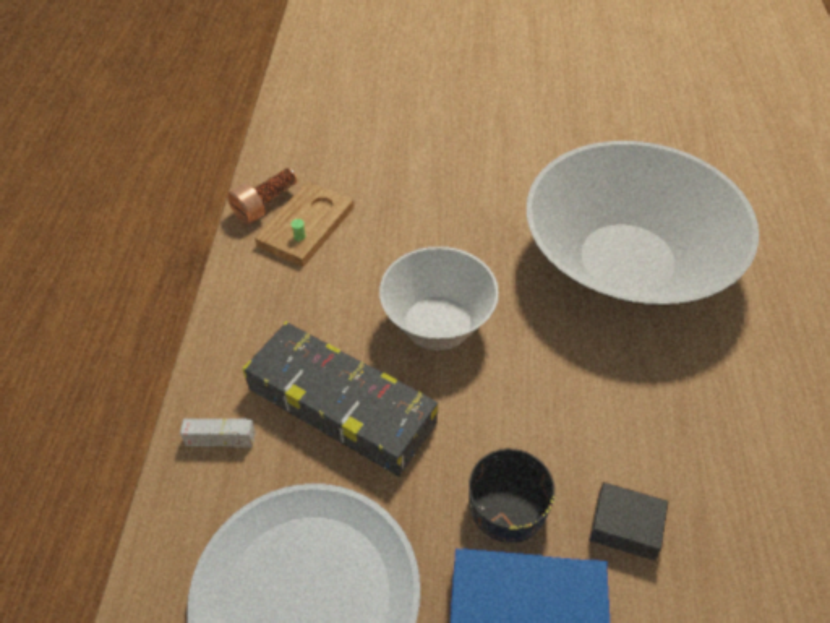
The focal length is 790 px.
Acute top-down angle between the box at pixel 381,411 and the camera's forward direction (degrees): 57 degrees
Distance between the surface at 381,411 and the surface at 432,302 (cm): 14.7 centimeters
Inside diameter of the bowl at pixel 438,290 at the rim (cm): 10.0 centimeters
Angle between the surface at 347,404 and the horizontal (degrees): 0 degrees
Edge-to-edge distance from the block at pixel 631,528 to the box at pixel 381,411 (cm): 14.1 centimeters
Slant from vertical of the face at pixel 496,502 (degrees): 90 degrees
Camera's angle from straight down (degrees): 38 degrees
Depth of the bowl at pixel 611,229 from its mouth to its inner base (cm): 5.9 centimeters
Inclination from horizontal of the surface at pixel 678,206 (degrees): 46 degrees
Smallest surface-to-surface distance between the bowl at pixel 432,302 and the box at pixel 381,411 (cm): 4.1 centimeters
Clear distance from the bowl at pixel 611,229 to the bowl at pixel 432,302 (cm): 4.8 centimeters
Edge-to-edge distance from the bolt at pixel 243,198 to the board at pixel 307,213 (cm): 0.7 centimeters
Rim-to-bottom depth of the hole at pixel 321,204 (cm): 0.5 centimeters
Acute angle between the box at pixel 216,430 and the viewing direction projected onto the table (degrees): 88 degrees
